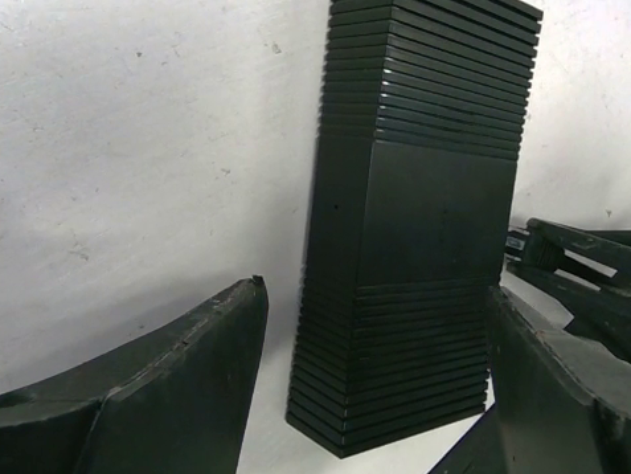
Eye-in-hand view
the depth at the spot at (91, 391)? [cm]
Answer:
about 8.3 centimeters
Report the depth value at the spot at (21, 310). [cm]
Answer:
about 13.5 centimeters
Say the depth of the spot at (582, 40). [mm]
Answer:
about 237 millimeters
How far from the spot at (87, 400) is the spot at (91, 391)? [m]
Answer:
about 0.006 meters
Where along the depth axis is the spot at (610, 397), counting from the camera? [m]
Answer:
about 0.072 meters
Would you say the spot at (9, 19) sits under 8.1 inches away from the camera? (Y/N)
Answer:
Y
